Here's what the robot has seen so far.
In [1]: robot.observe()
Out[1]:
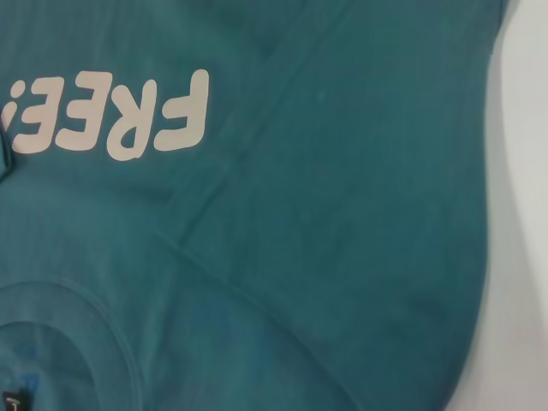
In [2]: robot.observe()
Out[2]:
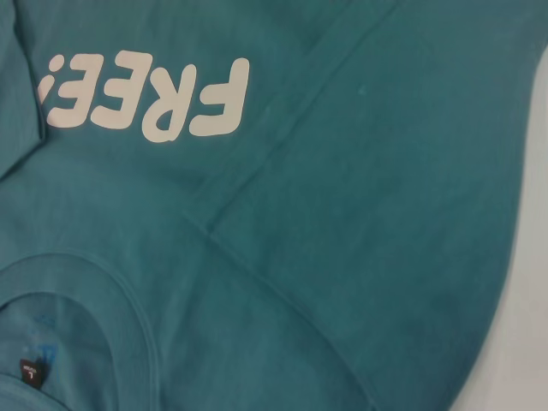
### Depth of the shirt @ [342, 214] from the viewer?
25.6 cm

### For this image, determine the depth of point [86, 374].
28.8 cm

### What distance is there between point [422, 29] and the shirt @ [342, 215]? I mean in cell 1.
10.1 cm

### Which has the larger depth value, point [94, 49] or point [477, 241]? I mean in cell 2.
point [94, 49]

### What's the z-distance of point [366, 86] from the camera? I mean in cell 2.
27.2 cm

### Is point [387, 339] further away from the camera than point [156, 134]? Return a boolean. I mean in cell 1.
false

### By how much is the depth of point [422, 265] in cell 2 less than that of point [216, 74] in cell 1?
7.0 cm

